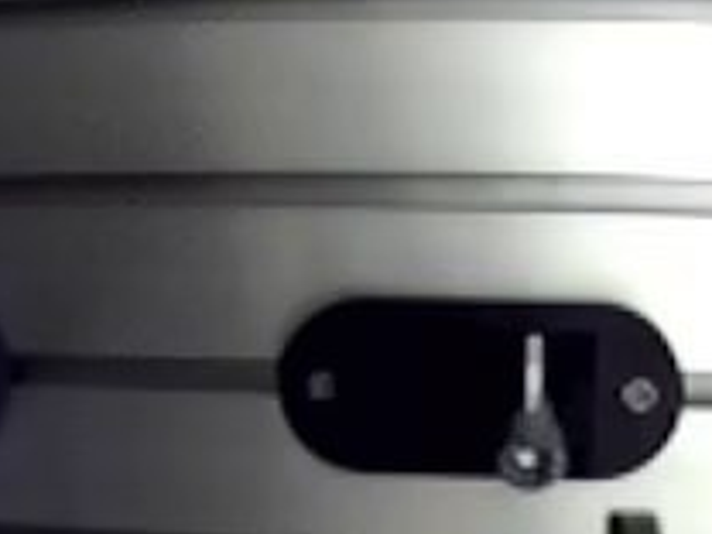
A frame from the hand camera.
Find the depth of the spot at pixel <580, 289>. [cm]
roughly 33.4cm
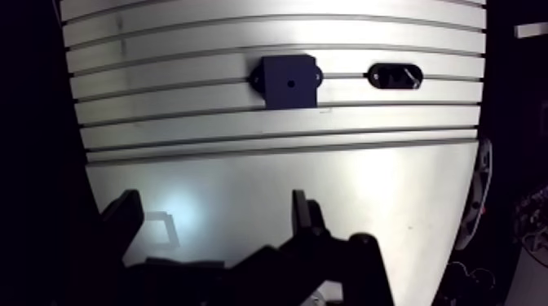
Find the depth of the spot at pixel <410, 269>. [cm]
roughly 66.8cm
